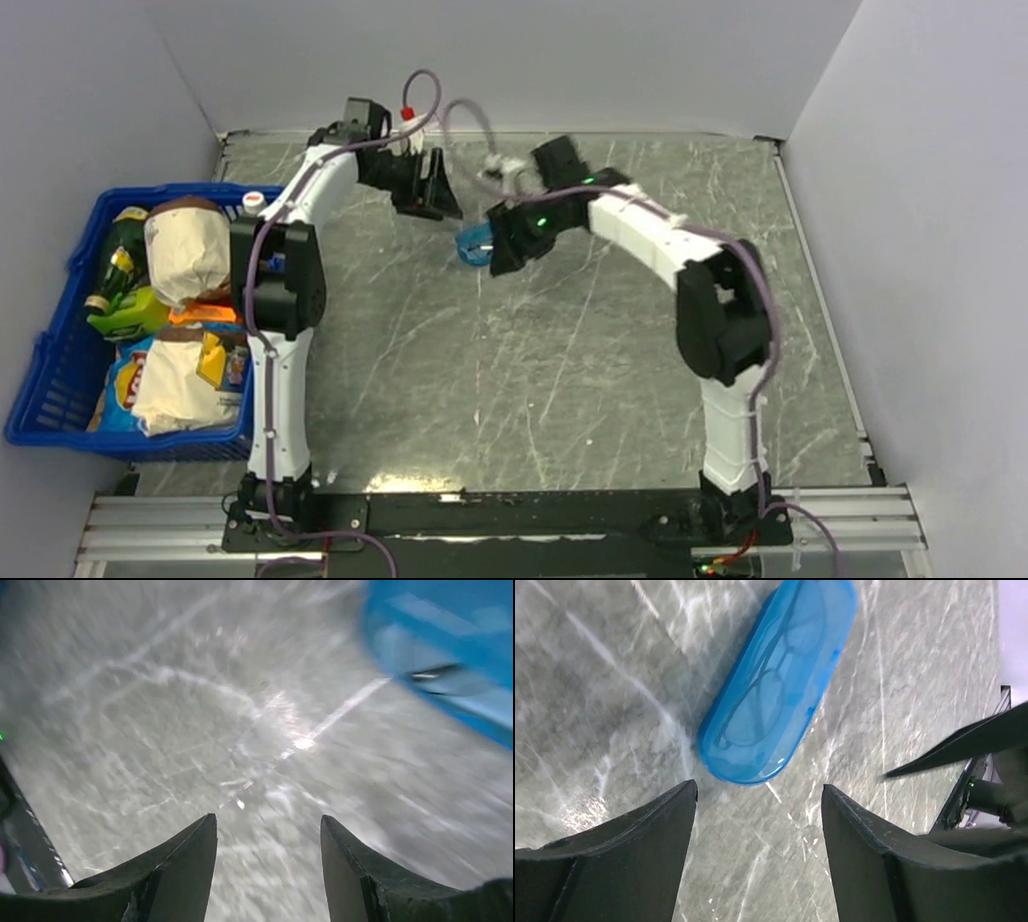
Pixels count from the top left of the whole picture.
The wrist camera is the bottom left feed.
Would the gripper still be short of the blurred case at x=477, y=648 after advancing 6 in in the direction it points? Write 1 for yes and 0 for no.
0
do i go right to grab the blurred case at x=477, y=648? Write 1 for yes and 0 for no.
1
